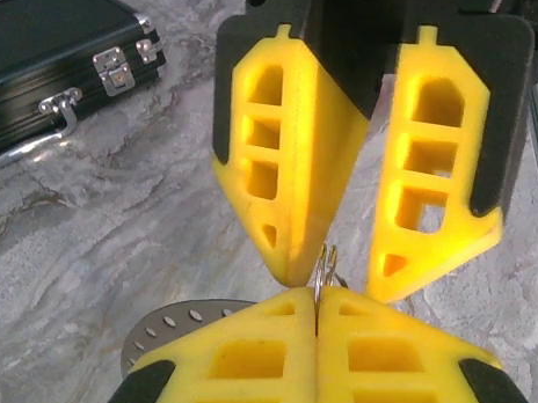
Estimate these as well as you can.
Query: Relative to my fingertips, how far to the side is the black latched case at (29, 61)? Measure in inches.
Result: 9.1 to the left
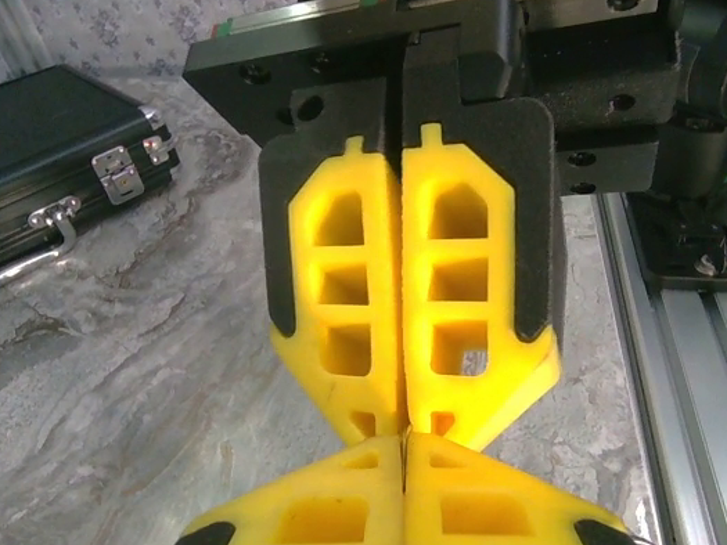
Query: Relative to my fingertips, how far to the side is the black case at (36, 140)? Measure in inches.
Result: 10.6 to the left
